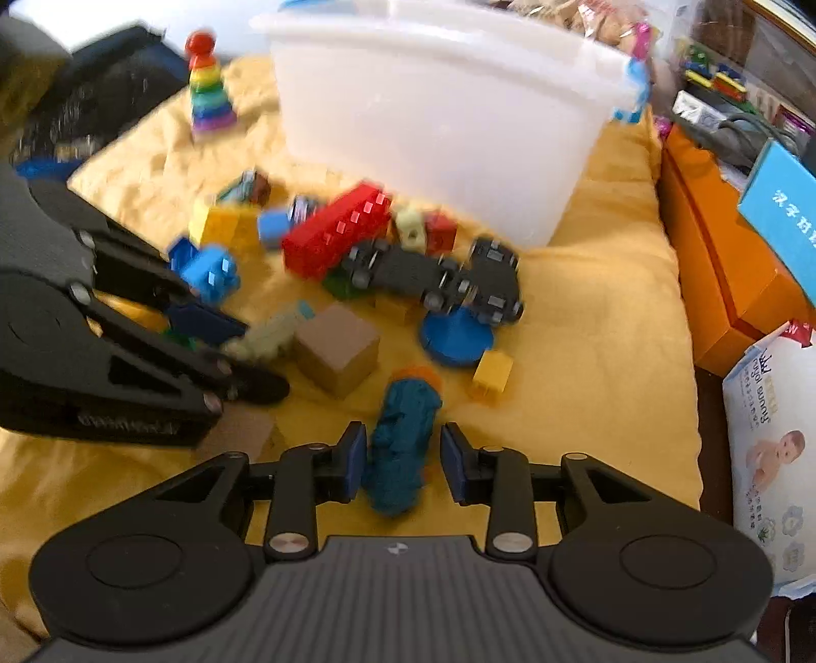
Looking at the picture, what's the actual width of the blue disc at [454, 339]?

3.5 centimeters

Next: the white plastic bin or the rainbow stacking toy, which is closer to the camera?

The white plastic bin

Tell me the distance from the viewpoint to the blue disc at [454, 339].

18.9 centimeters

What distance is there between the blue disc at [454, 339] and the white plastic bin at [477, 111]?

12.7 centimeters

